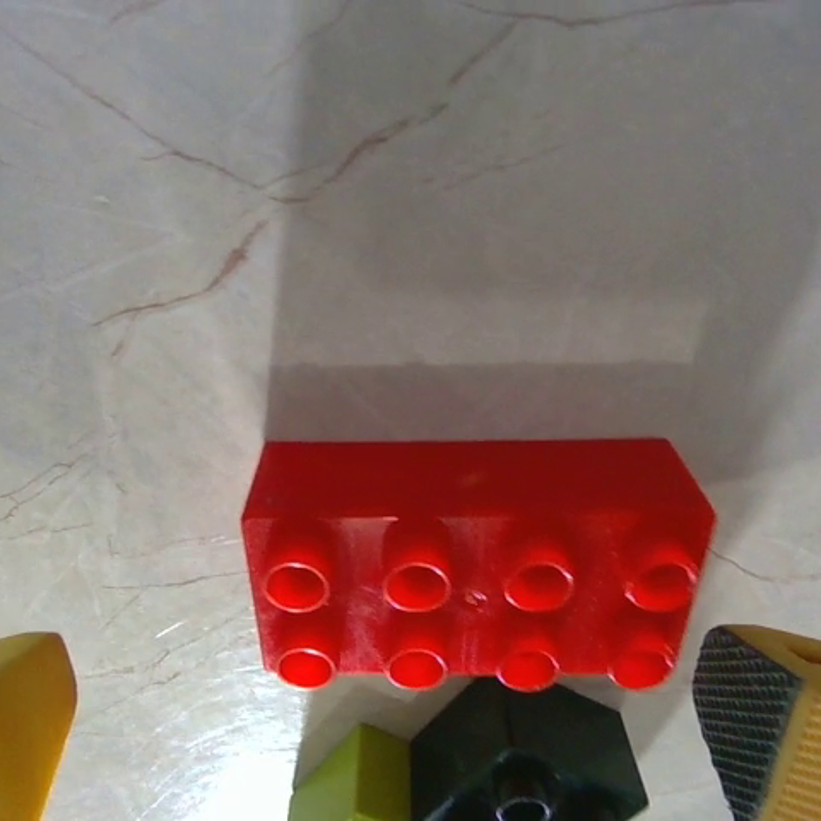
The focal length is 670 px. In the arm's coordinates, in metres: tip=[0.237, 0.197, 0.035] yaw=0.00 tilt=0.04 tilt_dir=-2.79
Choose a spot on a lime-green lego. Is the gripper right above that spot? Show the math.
Lime-green lego: at (361, 785)
Where the gripper would land: (386, 642)
Gap right in the picture ≈ -0.005 m
Gap up in the picture ≈ -0.050 m
Picture right, in the arm's axes = (cos(yaw), sin(yaw)) = (cos(0.00), sin(0.00)) = (1.000, 0.000)
Picture up, in the arm's axes = (-sin(yaw), cos(yaw)) = (0.000, 1.000)
Move = gap right × picture right + gap up × picture up = -0.005 × (1.000, 0.000) + (-0.050) × (0.000, 1.000) = (-0.005, -0.050) m
New position = tip + move = (0.237, 0.197) + (-0.005, -0.050) = (0.232, 0.147) m
Distance to move = √((-0.005)² + (-0.050)²) = 0.050 m
Lined up (within 0.02 m)? 0.050 ≥ 0.02, so no
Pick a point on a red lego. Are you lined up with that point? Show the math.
Red lego: at (522, 563)
Where the gripper would land: (386, 642)
Gap right in the picture ≈ 0.018 m
Gap up in the picture ≈ 0.016 m
Picture right, in the arm's axes = (cos(yaw), sin(yaw)) = (cos(0.00), sin(0.00)) = (1.000, 0.000)
Picture up, in the arm's axes = (-sin(yaw), cos(yaw)) = (0.000, 1.000)
Move = gap right × picture right + gap up × picture up = 0.018 × (1.000, 0.000) + 0.016 × (0.000, 1.000) = (0.018, 0.016) m
New position = tip + move = (0.237, 0.197) + (0.018, 0.016) = (0.255, 0.213) m
Distance to move = √(0.018² + 0.016²) = 0.024 m
Lined up (within 0.02 m)? 0.024 ≥ 0.02, so no
